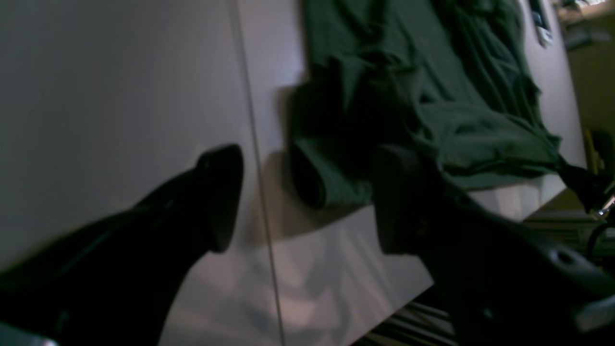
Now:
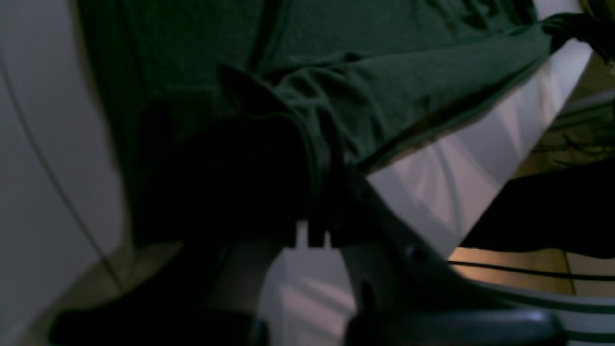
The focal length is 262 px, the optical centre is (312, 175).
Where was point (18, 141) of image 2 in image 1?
[229, 45]
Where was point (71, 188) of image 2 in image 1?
[246, 89]
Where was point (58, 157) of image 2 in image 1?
[246, 66]
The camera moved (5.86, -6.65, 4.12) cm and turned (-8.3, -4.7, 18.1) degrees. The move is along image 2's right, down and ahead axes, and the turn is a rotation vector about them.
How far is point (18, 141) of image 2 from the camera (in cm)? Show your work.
In image 1: (229, 45)
Lens distortion: too large to triangulate
Estimated depth ≈ 10.4 cm
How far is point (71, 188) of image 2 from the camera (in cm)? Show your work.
In image 1: (246, 89)
Lens distortion: small
Corrected for the turn = (246, 89) rotated by (8.3, 4.7, -18.1) degrees = (235, 71)
Disparity in x = 235 - 71 = 164 px
Pixels from centre = 235 - 312 = -77 px
Depth = (focal length × move right - pixels from centre × move ahead) / disparity = (262 × 5.86 - (-77) × 4.12) / 164 = (1535.32 - (-317.24)) / 164 = 1852.56 / 164 = 11.3 cm
